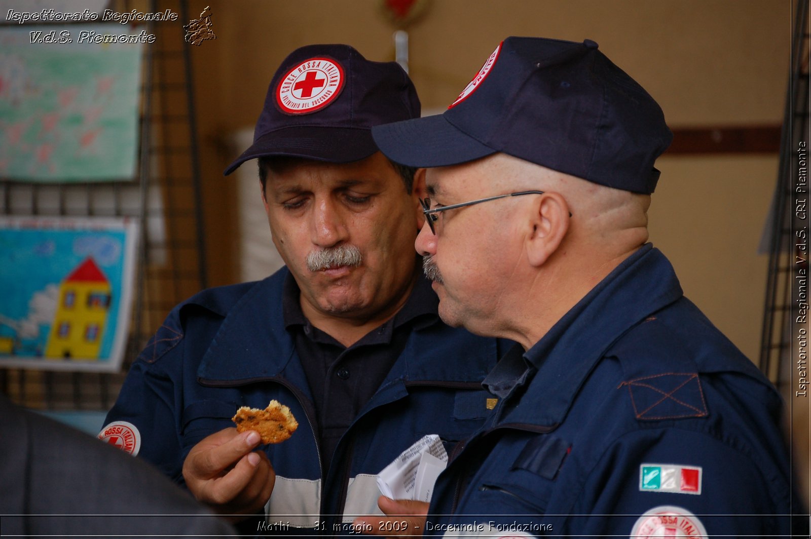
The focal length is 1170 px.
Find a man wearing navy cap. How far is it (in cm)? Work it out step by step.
Pixel: (313, 320)
Opposite edges: (260, 531), (374, 65)
Size in pixels = √((374 - 260)² + (531 - 65)²) = 480 px
True size ≈ 51.4 cm
Distance from the camera = focal length · true size / size in pixels = 1170 · 51.4 / 480 = 125.3 cm
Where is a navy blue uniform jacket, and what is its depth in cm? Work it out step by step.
Pixel: (265, 369)
Opposite edges: (125, 382), (482, 421)
Size in pixels = √((482 - 125)² + (421 - 382)²) = 359 px
True size ≈ 37.9 cm
Distance from the camera = focal length · true size / size in pixels = 1170 · 37.9 / 359 = 123.5 cm
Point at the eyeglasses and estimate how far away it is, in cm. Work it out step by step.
Pixel: (436, 210)
Opposite edges: (422, 213), (543, 191)
Size in pixels = √((543 - 422)² + (213 - 191)²) = 123 px
True size ≈ 11.3 cm
Distance from the camera = focal length · true size / size in pixels = 1170 · 11.3 / 123 = 107.5 cm
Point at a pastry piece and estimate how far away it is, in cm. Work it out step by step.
Pixel: (267, 421)
Opposite edges: (231, 417), (298, 425)
Size in pixels = √((298 - 231)² + (425 - 417)²) = 67 px
True size ≈ 6.6 cm
Distance from the camera = focal length · true size / size in pixels = 1170 · 6.6 / 67 = 115.3 cm
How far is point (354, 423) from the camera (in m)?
1.177
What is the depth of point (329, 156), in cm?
120.5
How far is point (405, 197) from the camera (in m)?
1.280
